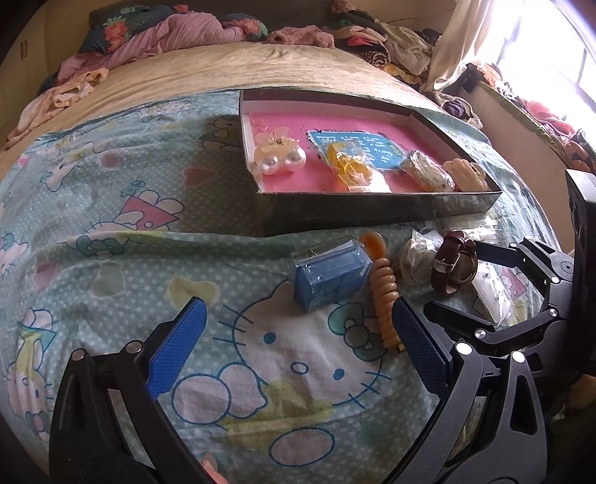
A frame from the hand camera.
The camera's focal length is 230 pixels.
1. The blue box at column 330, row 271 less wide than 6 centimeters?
yes
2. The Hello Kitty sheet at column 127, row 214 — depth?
15.1 centimeters
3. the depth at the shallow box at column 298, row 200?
13.5 centimeters
